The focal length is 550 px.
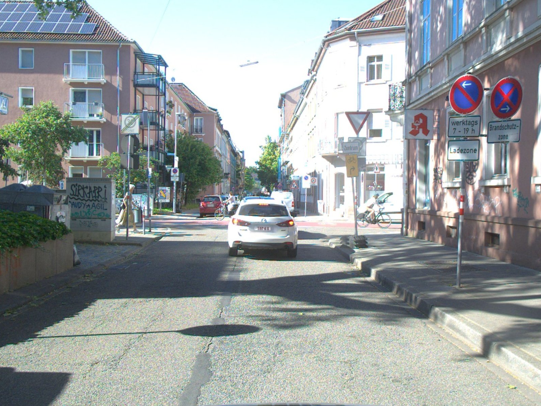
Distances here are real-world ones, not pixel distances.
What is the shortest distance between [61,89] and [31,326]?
37921 mm

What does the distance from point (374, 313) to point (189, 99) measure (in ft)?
244

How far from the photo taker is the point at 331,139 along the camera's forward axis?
3888 centimetres

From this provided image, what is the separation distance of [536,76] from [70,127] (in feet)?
94.0

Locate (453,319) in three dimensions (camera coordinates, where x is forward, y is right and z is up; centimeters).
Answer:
(697, 234, -141)

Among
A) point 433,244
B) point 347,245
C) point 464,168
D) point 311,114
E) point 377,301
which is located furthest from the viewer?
point 311,114

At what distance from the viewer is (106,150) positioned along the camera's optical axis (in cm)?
4120

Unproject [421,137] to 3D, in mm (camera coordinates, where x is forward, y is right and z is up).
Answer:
(15782, 4377, 1800)

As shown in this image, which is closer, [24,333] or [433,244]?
[24,333]

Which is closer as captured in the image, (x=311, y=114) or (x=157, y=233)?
(x=157, y=233)

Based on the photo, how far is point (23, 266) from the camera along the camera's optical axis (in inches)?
358

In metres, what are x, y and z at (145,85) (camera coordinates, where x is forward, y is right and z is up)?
(42.40, -9.69, 8.71)

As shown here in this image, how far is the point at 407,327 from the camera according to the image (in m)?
6.80

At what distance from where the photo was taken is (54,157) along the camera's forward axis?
33.6 meters

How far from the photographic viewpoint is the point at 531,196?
10524 millimetres

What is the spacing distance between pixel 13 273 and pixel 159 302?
8.32 feet

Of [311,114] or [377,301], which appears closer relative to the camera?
[377,301]

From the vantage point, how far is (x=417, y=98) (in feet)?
59.2

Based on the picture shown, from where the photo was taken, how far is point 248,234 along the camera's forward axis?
1363 cm

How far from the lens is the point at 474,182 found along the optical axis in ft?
43.6

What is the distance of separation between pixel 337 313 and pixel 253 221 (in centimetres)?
634

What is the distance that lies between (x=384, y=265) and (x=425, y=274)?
1.60m

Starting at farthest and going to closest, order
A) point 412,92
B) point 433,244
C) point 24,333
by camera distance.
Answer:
1. point 412,92
2. point 433,244
3. point 24,333
